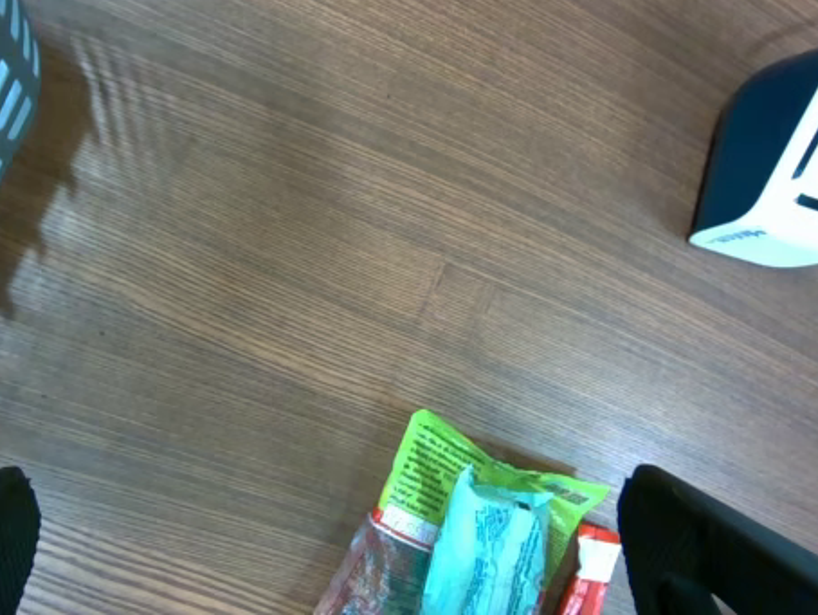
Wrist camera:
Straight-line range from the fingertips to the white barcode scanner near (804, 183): 36 cm.
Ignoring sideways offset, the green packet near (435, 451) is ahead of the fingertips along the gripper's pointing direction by 19 cm.
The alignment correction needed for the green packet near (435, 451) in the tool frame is 6 cm to the right and 16 cm down.
